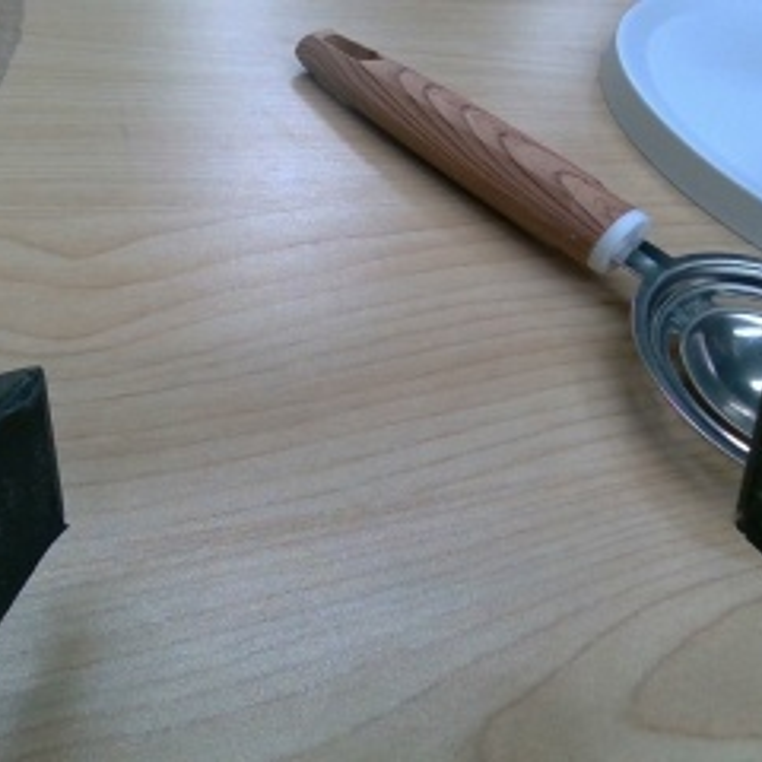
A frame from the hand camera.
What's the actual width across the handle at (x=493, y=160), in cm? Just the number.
1.9
